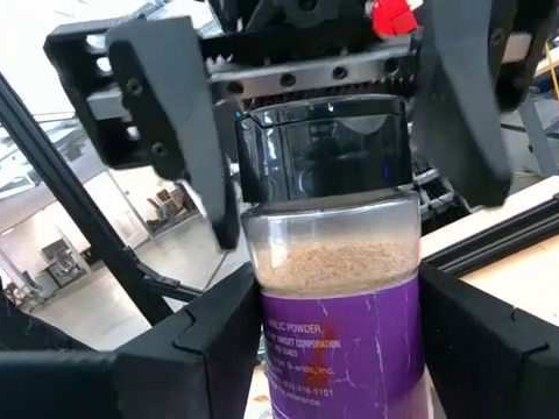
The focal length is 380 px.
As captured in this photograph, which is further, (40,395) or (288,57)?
(288,57)

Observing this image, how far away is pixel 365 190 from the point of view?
0.262ft

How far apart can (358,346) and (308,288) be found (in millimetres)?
16

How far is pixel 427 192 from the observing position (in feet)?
7.003

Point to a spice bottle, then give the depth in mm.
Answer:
[338,338], 79 mm

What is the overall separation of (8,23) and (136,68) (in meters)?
4.284

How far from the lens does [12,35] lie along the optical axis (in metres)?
3.438

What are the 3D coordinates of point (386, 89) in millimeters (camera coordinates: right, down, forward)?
(43, -48, 149)

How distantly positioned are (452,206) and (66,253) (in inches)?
173.55

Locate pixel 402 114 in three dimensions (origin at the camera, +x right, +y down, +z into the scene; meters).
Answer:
(0.028, -0.022, 0.085)

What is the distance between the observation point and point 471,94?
108 mm

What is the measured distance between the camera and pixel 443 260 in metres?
0.623

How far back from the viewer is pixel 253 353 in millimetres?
89

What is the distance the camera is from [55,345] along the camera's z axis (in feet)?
2.419

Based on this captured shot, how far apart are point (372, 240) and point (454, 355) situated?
1.17 inches

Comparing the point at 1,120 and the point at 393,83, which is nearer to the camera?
the point at 393,83

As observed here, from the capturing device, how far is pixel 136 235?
4.790m

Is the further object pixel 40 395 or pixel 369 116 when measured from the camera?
pixel 369 116
